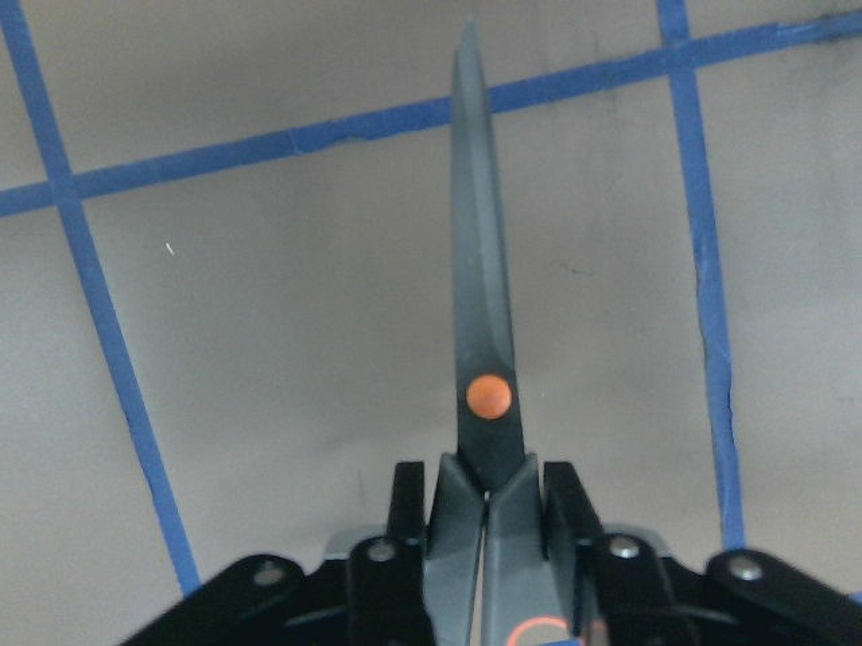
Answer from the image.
Operator: How much jaw opening does the blade require in mm?
Robot: Approx. 12 millimetres
Operator: What's the distance to the blade from the camera position in mm?
Robot: Approx. 146 millimetres
Operator: Compute the real length of the blade. I need it in mm.
Robot: Approx. 103 millimetres
